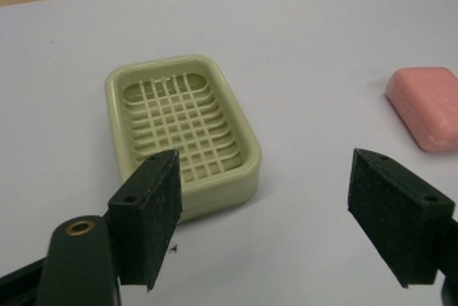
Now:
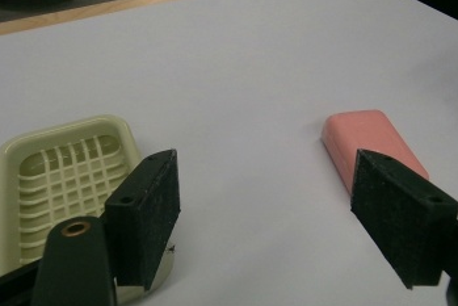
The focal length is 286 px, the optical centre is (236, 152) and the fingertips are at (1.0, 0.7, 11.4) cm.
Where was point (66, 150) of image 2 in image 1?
[159, 83]
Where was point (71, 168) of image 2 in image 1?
[165, 99]
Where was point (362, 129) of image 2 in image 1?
[430, 84]
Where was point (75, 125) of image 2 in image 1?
[169, 61]
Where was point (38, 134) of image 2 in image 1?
[138, 66]
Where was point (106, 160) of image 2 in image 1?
[195, 95]
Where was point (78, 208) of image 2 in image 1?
[175, 130]
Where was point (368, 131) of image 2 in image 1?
[436, 86]
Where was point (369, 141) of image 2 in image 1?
[438, 95]
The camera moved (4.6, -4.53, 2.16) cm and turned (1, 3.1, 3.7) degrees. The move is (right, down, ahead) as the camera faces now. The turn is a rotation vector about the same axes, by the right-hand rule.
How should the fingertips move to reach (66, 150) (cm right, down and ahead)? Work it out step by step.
Same point in image 1: (159, 83)
Lens distortion: small
Without the rotation = (159, 83) rotated by (-1, -3.1, -3.7) degrees = (138, 93)
Disparity in x = 138 - 66 = 72 px
Pixels from centre = 138 - 236 = -98 px
Depth = (focal length · move right - pixels from centre · move ahead) / disparity = (286 · 4.6 - (-98) · 2.16) / 72 = (1315.6 - (-211.68)) / 72 = 1527.28 / 72 = 21.2 cm
Right of the camera = (x - centre x) · depth / focal length = (66 - 236) · 21.2 / 286 = -12.6 cm
Down from the camera = (y - centre y) · depth / focal length = (150 - 152) · 21.2 / 286 = -0.1 cm
Offset = (right, down, depth) - fingertips = (-12.6, -0.1, 21.2) - (1.0, 0.7, 11.4) = (-13.6, -0.8, 9.8) cm
Would the fingertips close on that exact spot? no
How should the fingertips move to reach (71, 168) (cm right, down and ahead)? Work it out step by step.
Same point in image 1: (165, 99)
Lens distortion: small
Without the rotation = (165, 99) rotated by (-1, -3.1, -3.7) degrees = (145, 109)
Disparity in x = 145 - 71 = 74 px
Pixels from centre = 145 - 236 = -91 px
Depth = (focal length · move right - pixels from centre · move ahead) / disparity = (286 · 4.6 - (-91) · 2.16) / 74 = (1315.6 - (-196.56)) / 74 = 1512.16 / 74 = 20.4 cm
Right of the camera = (x - centre x) · depth / focal length = (71 - 236) · 20.4 / 286 = -11.8 cm
Down from the camera = (y - centre y) · depth / focal length = (168 - 152) · 20.4 / 286 = 1.1 cm
Offset = (right, down, depth) - fingertips = (-11.8, 1.1, 20.4) - (1.0, 0.7, 11.4) = (-12.8, 0.4, 9.0) cm
Would the fingertips close on that exact spot? no
